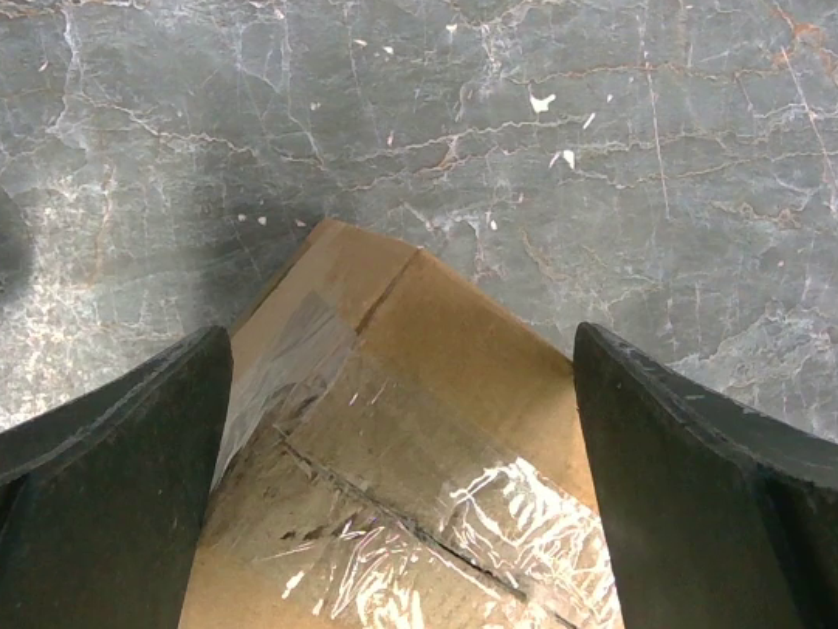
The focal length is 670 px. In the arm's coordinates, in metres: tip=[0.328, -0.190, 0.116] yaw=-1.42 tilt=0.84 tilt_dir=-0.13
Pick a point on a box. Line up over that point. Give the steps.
Box: at (400, 516)
Where the gripper would land: (399, 342)
Offset right in the picture ≈ -0.004 m
Offset up in the picture ≈ -0.033 m
Picture right, in the arm's axes = (cos(yaw), sin(yaw)) = (cos(-1.42), sin(-1.42)) = (0.150, -0.989)
Picture up, in the arm's axes = (-sin(yaw), cos(yaw)) = (0.989, 0.150)
Move = offset right × picture right + offset up × picture up = -0.004 × (0.150, -0.989) + (-0.033) × (0.989, 0.150) = (-0.033, -0.001) m
Goal = tip + move = (0.328, -0.190) + (-0.033, -0.001) = (0.295, -0.191) m
Length of the move = √((-0.033)² + (-0.001)²) = 0.033 m
Already lined up (within 0.02 m)? 0.033 ≥ 0.02, so no
